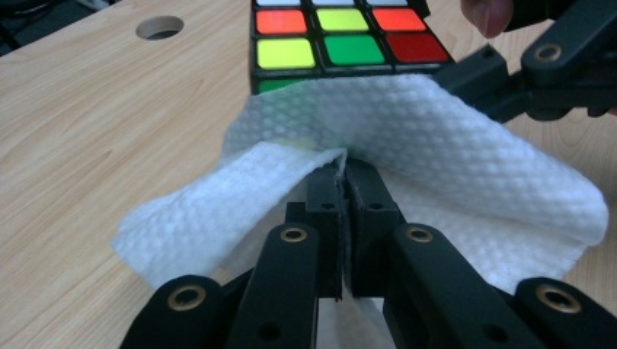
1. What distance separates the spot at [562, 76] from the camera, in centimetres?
7.2 cm
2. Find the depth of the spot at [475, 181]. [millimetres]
80 mm
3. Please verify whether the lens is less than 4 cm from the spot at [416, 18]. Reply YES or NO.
NO
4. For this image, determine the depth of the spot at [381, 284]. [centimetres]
7.9 cm
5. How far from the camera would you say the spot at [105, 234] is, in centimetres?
19.3 cm
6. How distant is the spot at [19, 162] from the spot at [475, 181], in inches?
11.5 in
